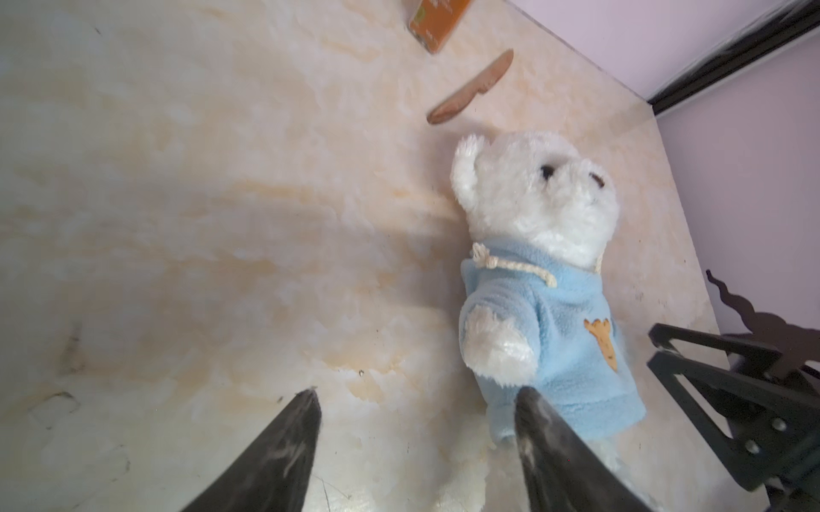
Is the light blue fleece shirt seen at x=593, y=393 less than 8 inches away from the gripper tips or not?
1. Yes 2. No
1
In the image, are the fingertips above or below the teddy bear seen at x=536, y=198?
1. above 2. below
2
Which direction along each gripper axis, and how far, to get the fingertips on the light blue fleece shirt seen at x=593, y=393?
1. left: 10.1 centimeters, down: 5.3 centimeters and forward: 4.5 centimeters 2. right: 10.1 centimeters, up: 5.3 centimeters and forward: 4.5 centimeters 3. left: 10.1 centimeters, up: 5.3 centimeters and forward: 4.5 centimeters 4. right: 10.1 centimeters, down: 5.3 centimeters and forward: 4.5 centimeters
4
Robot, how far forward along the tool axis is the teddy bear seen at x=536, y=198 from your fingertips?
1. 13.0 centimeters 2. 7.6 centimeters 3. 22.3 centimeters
1
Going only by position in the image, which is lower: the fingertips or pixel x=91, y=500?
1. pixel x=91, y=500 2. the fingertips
1
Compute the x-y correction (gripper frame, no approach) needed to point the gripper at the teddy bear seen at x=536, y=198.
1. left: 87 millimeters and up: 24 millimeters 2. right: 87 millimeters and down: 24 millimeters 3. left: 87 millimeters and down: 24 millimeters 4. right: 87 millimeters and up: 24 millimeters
4
